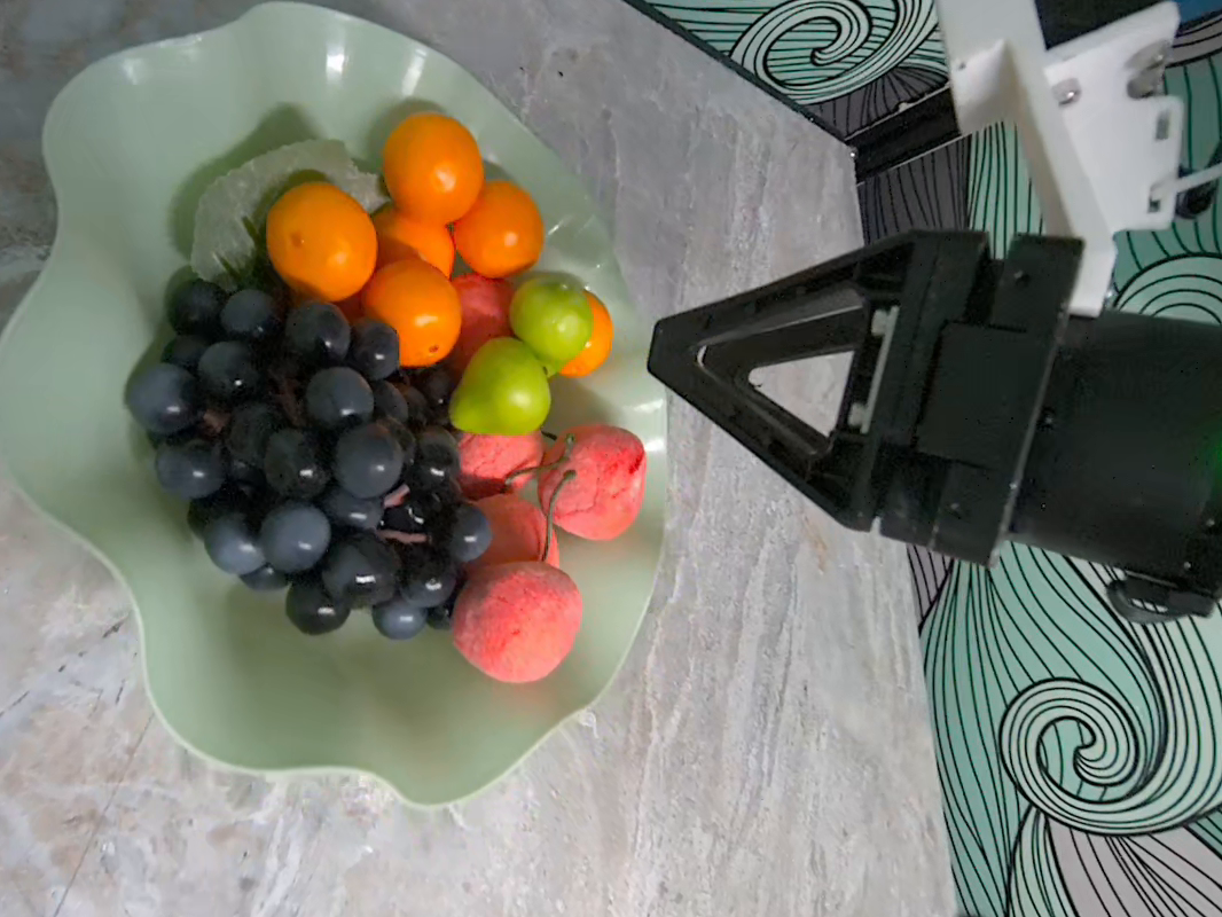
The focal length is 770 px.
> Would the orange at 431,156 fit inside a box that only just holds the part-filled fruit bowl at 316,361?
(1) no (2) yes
2
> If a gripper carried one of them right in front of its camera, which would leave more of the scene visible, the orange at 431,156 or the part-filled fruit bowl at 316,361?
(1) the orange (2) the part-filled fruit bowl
1
